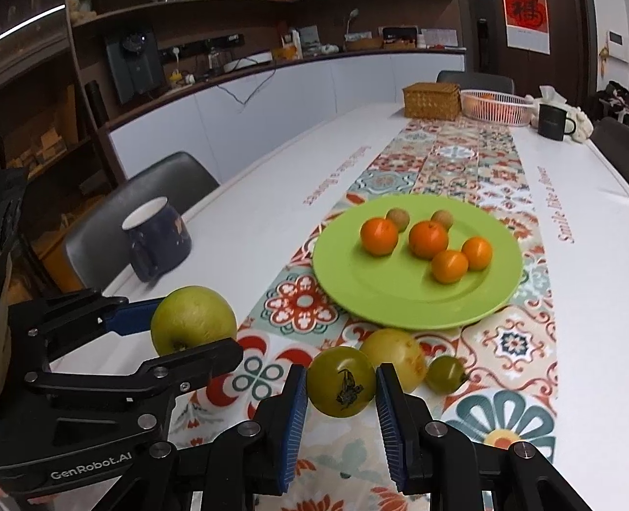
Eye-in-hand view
Which of pixel (368,212) and the green tomato at (342,381) is at the greater distance from the camera? Reply in plain English.
Answer:
Pixel (368,212) is more distant.
What's the distance to pixel (137,394) from the camera position? In mm, please. Reply in plain English.
Answer:
Roughly 86 mm.
If I'm looking through this camera, how far away is pixel (434,356)? In mm, please. Reply in plain English.
Answer:
Looks like 212 mm.
Is pixel (95,363) more distant from the camera than 170 mm?
Answer:
Yes.
